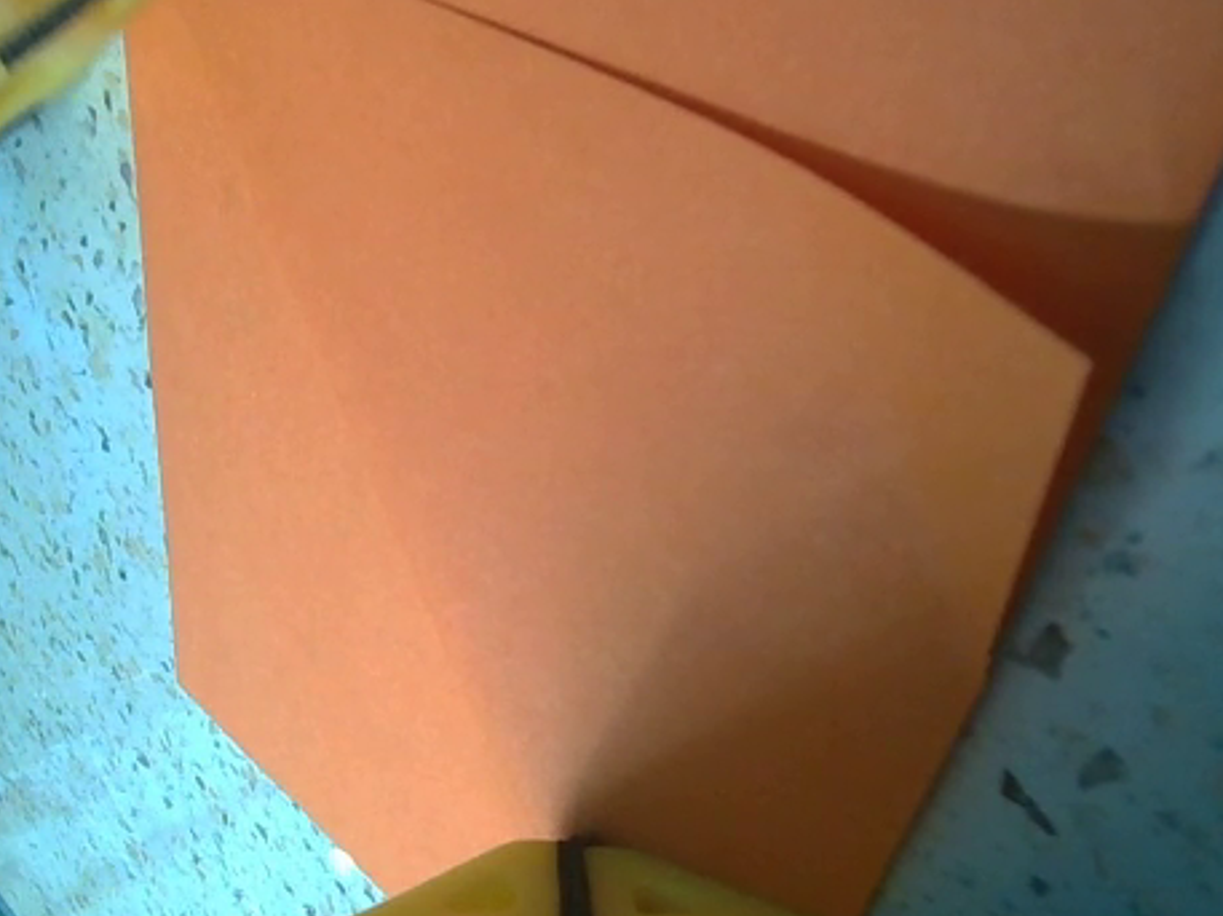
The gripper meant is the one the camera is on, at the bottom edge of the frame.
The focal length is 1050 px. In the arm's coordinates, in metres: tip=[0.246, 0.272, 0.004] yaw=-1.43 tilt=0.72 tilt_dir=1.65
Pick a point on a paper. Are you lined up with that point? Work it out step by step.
Paper: at (592, 475)
Spot straight below the gripper: (594, 892)
Gap right in the image ≈ 0.001 m
Gap up in the image ≈ 0.040 m
Image right, in the arm's axes = (cos(yaw), sin(yaw)) = (cos(-1.43), sin(-1.43)) = (0.140, -0.990)
Image up, in the arm's axes = (-sin(yaw), cos(yaw)) = (0.990, 0.140)
Move = gap right × image right + gap up × image up = 0.001 × (0.140, -0.990) + 0.040 × (0.990, 0.140) = (0.040, 0.005) m
New position = tip + move = (0.246, 0.272) + (0.040, 0.005) = (0.286, 0.277) m
Length of the move = √(0.040² + 0.005²) = 0.040 m
Lined up (within 0.02 m)? 0.040 ≥ 0.02, so no
